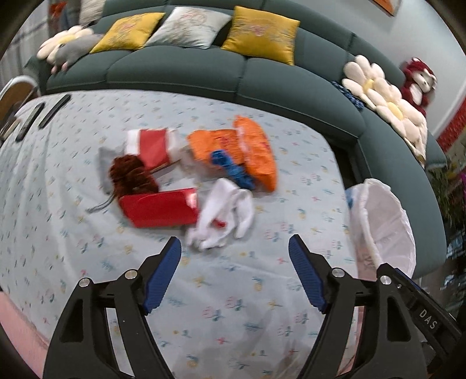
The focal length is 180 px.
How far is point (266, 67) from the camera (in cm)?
75.9
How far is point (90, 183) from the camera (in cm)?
22.7
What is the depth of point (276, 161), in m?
0.330
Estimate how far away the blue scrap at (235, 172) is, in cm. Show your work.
True span ≈ 8.5 cm
Edge pixels: (212, 152), (254, 188)
Span in pixels = sqrt((254 - 212)^2 + (188 - 152)^2) = 55 px
Depth = focal length * true span / span in pixels = 180 * 8.5 / 55 = 27.8 cm
